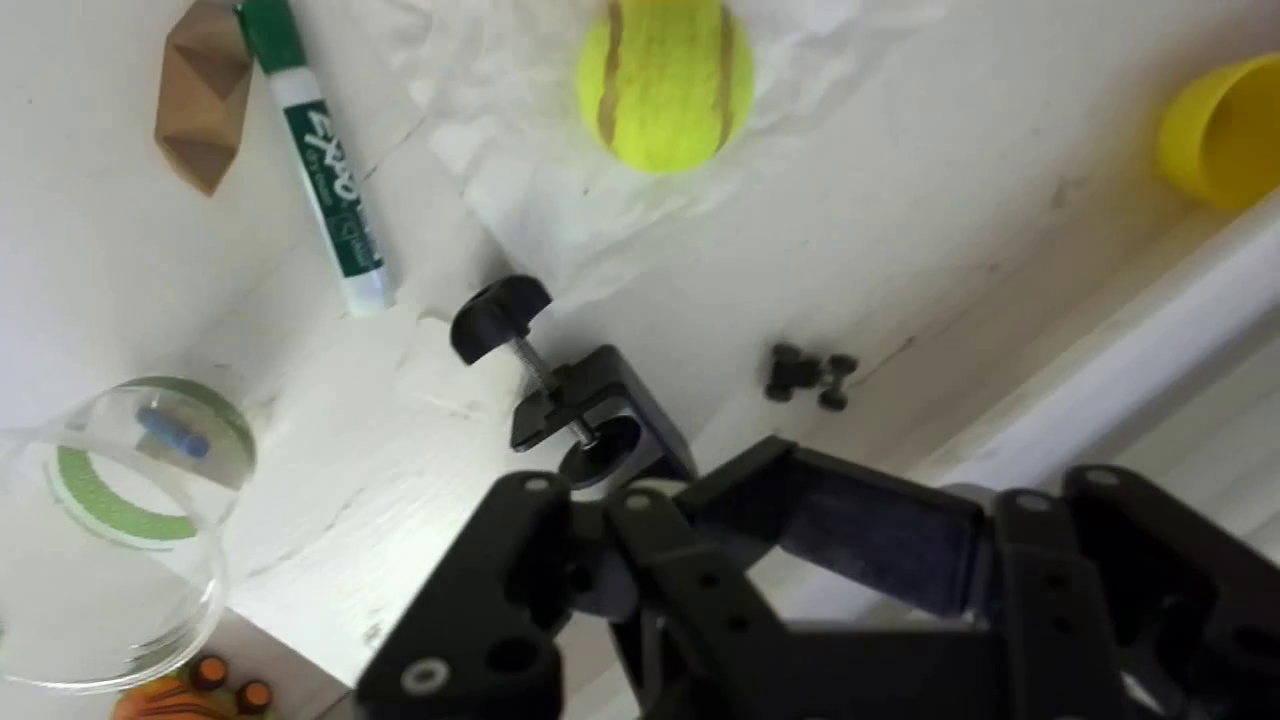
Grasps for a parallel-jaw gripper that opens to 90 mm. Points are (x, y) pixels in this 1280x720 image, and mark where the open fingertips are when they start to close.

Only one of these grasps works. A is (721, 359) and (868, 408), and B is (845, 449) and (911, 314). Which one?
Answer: A

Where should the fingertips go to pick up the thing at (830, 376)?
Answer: [[801, 431], [831, 311]]

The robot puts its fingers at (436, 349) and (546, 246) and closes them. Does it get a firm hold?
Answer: Yes

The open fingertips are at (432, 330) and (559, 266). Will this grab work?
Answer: Yes

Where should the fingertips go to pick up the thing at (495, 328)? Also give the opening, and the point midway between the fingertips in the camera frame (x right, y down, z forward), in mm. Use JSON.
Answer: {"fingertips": [[468, 260], [525, 343]], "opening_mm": 42, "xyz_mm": [-61, -26, 302]}

